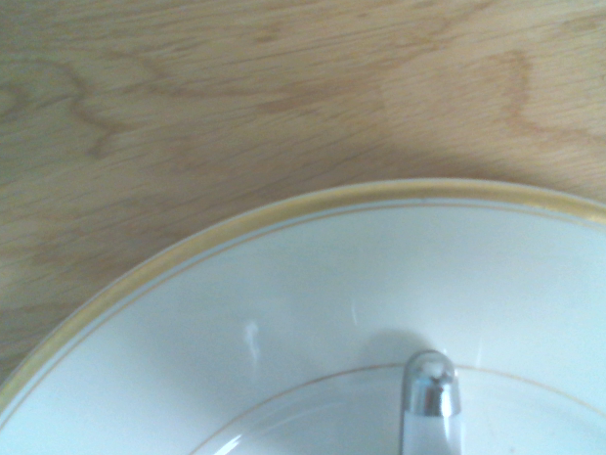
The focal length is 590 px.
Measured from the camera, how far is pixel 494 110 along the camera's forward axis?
0.465 ft

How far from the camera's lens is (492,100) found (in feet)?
0.465

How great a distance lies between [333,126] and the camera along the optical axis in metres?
0.141

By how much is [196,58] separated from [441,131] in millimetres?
60

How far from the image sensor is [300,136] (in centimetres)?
14.1

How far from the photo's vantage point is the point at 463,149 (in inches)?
5.58

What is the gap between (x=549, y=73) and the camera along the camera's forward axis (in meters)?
0.142

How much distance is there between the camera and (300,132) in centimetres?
14.1

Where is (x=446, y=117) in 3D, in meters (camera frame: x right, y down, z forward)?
(0.034, -0.026, 0.141)

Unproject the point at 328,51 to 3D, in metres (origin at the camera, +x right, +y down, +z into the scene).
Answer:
(0.006, -0.042, 0.140)

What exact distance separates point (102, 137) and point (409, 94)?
0.240 feet

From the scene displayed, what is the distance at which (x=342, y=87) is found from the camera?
0.462ft

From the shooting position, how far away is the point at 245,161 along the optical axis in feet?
0.461

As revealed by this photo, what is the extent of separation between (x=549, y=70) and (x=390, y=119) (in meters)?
0.039

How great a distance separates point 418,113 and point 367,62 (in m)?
0.017

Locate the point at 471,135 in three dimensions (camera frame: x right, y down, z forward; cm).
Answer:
(4.0, -2.2, 14.2)

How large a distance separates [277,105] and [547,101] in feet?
0.211

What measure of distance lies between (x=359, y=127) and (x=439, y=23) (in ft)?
0.101
